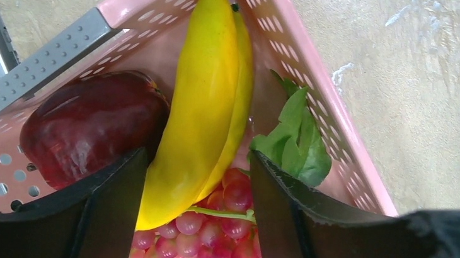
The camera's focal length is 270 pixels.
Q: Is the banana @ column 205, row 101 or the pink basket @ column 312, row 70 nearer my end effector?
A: the banana
